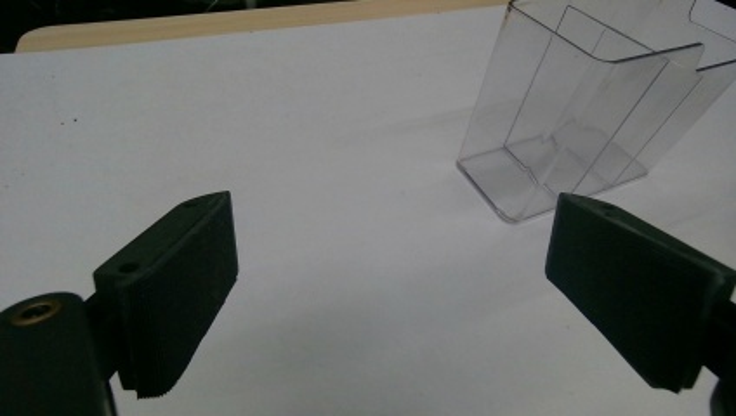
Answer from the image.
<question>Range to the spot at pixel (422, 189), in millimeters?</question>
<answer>around 237 mm</answer>
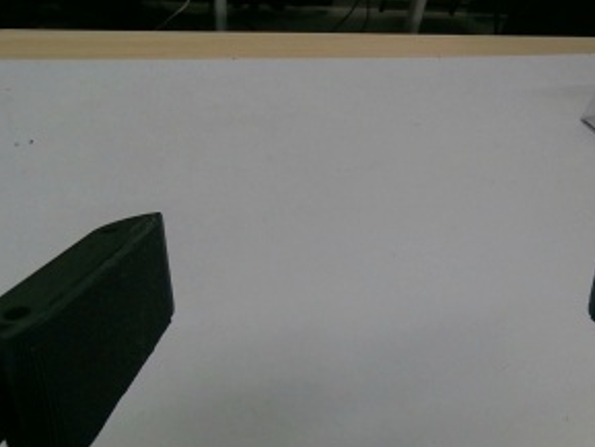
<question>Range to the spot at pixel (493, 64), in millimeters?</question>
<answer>around 436 mm</answer>
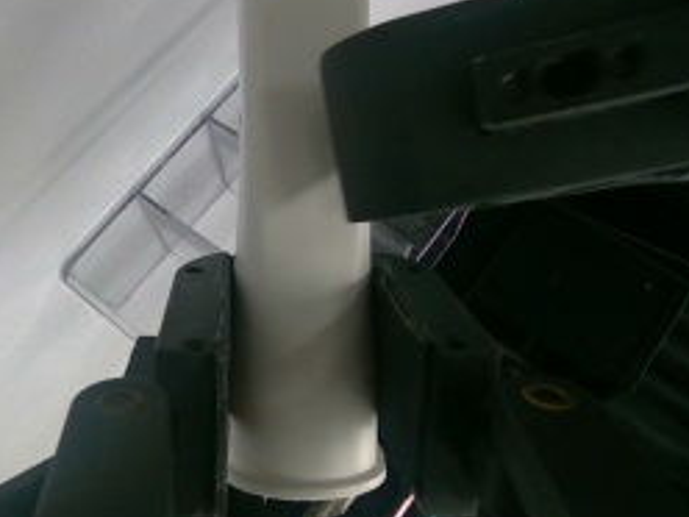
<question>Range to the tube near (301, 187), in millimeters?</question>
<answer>around 86 mm</answer>
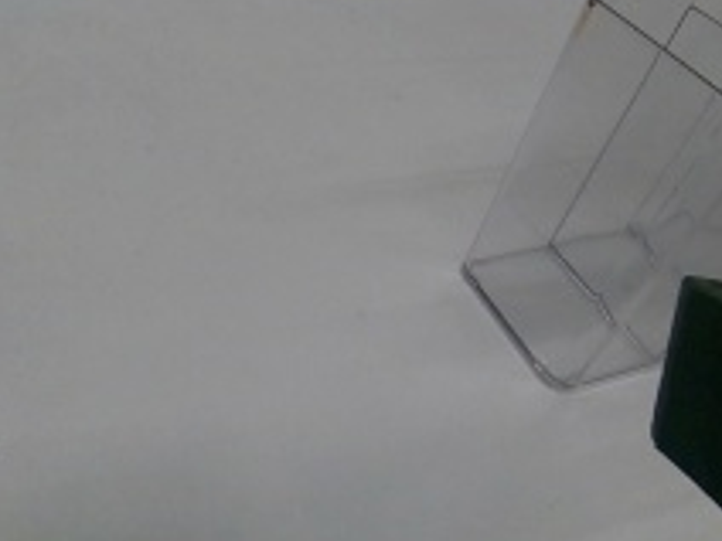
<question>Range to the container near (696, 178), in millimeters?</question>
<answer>around 188 mm</answer>
